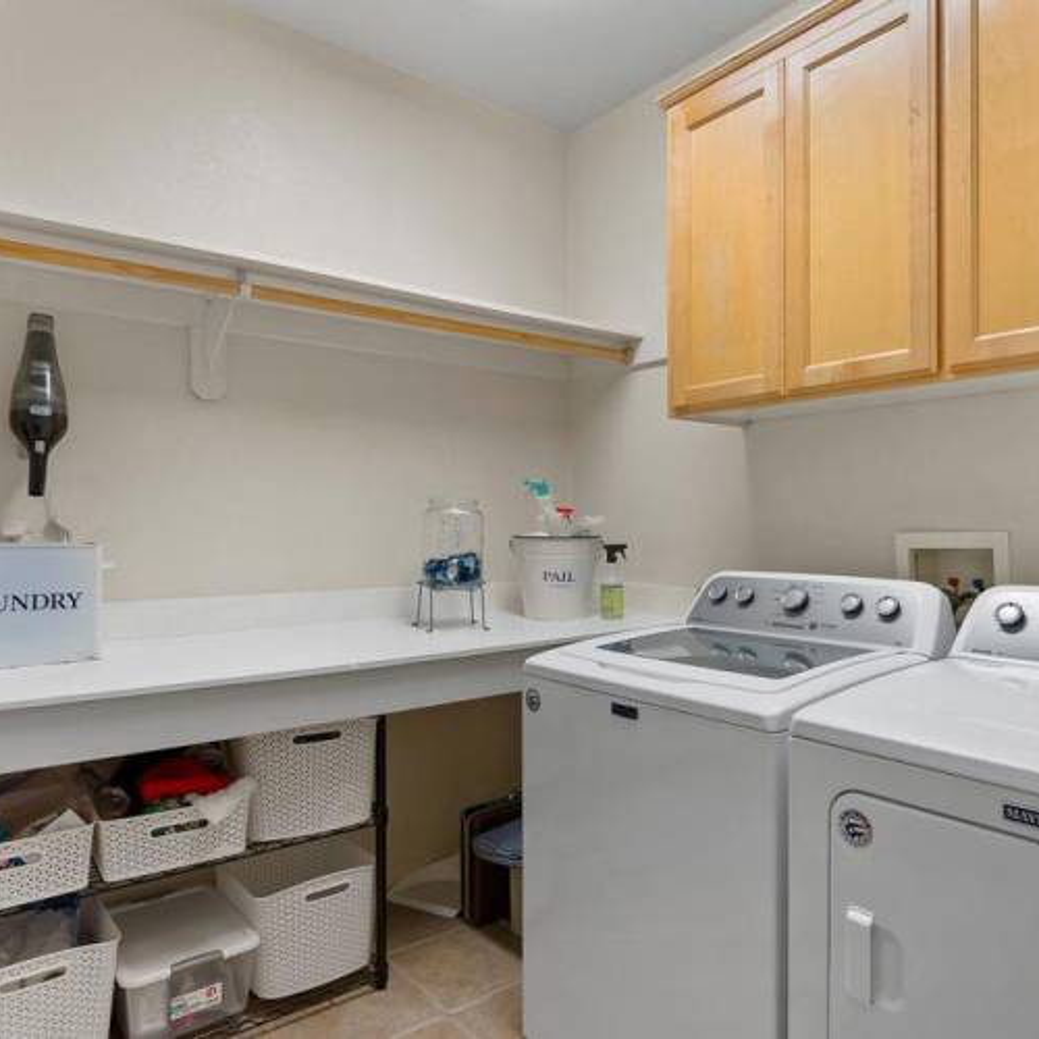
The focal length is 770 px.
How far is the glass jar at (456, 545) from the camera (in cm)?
262.5
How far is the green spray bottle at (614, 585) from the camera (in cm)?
246.5
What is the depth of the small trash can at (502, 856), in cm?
220.5
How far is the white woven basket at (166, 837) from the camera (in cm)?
167.4
